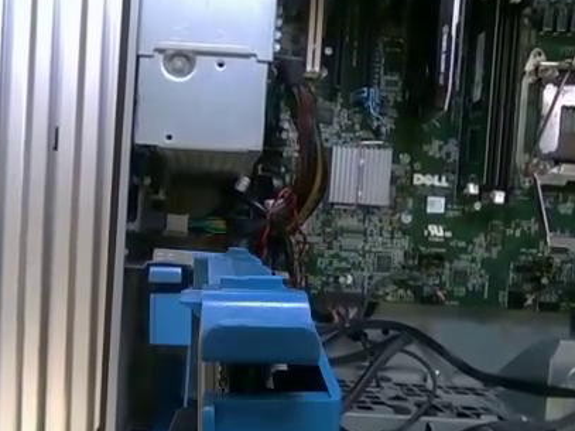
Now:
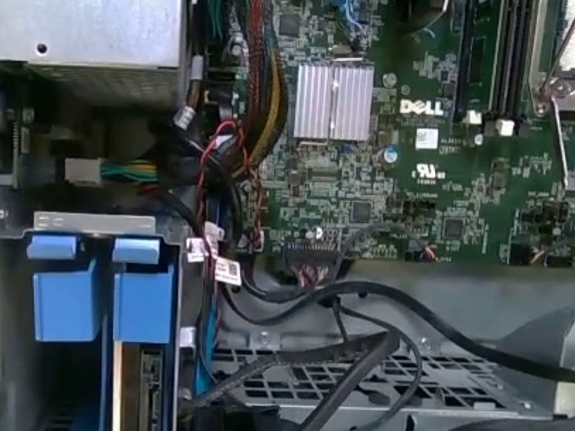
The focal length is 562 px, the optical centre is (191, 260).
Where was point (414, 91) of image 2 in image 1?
[424, 167]
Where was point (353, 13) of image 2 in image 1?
[375, 107]
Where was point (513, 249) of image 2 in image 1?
[510, 295]
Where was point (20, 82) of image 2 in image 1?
[143, 158]
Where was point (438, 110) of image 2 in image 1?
[444, 183]
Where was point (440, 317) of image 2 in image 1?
[451, 351]
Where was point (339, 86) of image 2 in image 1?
[365, 163]
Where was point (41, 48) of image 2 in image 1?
[168, 137]
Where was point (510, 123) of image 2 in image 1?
[502, 193]
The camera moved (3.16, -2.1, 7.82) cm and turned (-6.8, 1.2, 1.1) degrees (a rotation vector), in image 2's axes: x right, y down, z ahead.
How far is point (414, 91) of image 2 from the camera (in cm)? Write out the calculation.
In image 1: (424, 167)
Lens distortion: small
Without the rotation = (424, 167) rotated by (6.8, -1.2, -1.1) degrees = (414, 93)
Disparity in y = 93 - 91 = 2 px, too small to triangulate
Estimated depth ≈ 32.9 cm
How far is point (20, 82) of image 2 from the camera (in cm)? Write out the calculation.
In image 1: (143, 158)
Lens distortion: small
Without the rotation = (143, 158) rotated by (6.8, -1.2, -1.1) degrees = (127, 88)
Disparity in x = 127 - 20 = 107 px
Pixels from centre = 127 - 191 = -64 px
Depth = (focal length × move right - pixels from centre × move ahead) / disparity = (562 × 3.16 - (-64) × 7.82) / 107 = (1775.92 - (-500.48)) / 107 = 2276.4 / 107 = 21.3 cm
